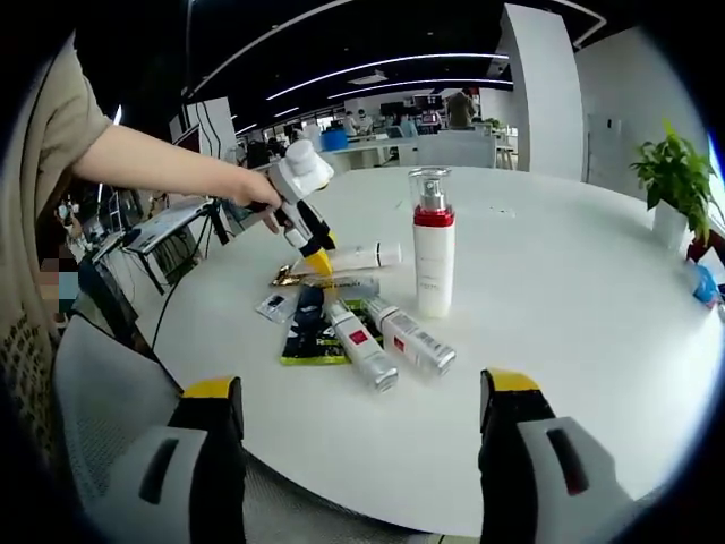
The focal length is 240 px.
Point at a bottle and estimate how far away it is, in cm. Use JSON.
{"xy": [434, 218], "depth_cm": 20.3}
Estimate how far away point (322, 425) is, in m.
0.18
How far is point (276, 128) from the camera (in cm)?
475.1
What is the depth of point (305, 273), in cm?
39.9
